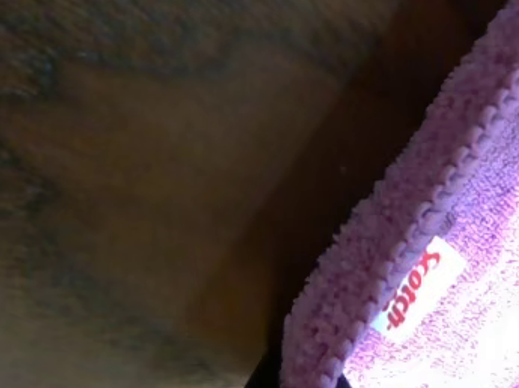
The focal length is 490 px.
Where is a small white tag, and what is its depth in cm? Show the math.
Position in the image: (441, 263)
Endpoints: (388, 337), (452, 248)
Apparent size = sqrt((452 - 388)^2 + (337 - 248)^2) = 110 px
Real size: about 2.4 cm
Distance from the camera = focal length * real size / apparent size = 490 * 2.4 / 110 = 10.7 cm
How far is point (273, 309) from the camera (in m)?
0.089
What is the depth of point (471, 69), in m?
0.077
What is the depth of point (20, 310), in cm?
6.3
